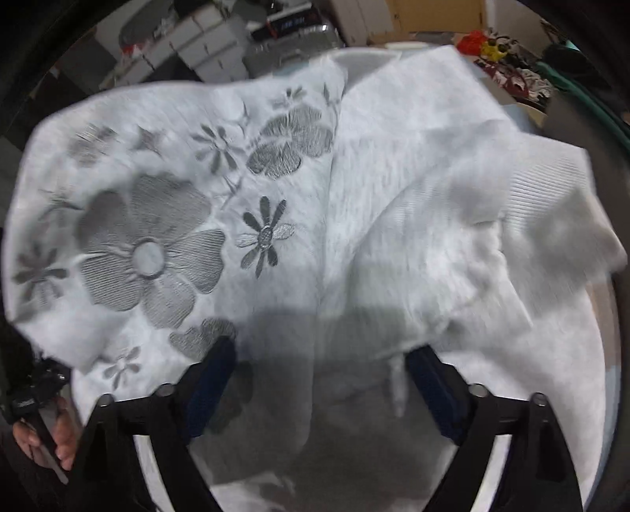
Input: Quick one: depth of the spot at (417, 453)? Use m. Digits only.
Output: 0.079
Input: distance the spot at (373, 412) and the spot at (202, 375)
Use m. Digits only.
Output: 0.072
Input: If you measured from the camera, would the spot at (338, 416) or the spot at (454, 403) be closer?
Output: spot at (454, 403)
Input: Say the depth of the spot at (373, 412). Use m. Digits only.
Output: 0.092
Input: How far does the camera sit from the spot at (202, 375)? Use m. Digits only.
Output: 0.077
Input: Need depth of the spot at (390, 436) from the camera. Use m. Digits only.
Output: 0.086
Input: If I'm looking through this camera, how far away is the spot at (430, 404)? Use m. Digits only.
Output: 0.075
